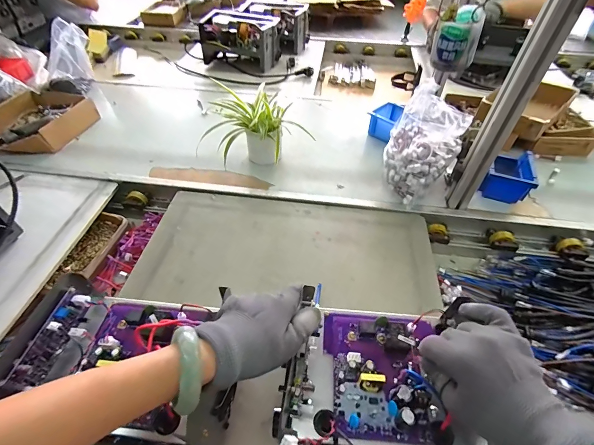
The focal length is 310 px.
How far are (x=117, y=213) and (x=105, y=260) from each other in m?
0.13

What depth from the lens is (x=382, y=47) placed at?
147.4cm

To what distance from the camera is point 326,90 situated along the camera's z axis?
51.50 inches

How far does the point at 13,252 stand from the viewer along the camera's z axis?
624mm

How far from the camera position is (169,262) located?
622 mm

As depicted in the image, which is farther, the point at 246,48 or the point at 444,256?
the point at 246,48

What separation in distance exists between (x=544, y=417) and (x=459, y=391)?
0.06 meters

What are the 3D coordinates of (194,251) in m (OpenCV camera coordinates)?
(-0.215, 0.061, 0.645)

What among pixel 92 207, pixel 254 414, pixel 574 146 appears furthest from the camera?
pixel 574 146

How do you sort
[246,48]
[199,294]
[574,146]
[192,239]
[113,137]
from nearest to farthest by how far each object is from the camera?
[199,294] → [192,239] → [574,146] → [113,137] → [246,48]

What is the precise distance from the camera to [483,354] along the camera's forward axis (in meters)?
0.27

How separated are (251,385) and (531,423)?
345 millimetres

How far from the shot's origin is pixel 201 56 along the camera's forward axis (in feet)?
4.33

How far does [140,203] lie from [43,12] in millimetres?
1437

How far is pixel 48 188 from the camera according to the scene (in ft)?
2.46

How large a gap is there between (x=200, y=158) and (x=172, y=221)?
217 millimetres

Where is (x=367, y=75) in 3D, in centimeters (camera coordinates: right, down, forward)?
(31.2, -65.1, 136.8)

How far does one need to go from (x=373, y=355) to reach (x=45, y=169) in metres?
1.02

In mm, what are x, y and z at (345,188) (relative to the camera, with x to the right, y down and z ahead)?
(121, -87, 780)

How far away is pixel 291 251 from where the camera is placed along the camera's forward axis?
647 millimetres

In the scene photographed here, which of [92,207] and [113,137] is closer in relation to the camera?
[92,207]

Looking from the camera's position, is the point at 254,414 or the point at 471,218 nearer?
the point at 254,414

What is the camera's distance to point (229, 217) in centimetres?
71.2
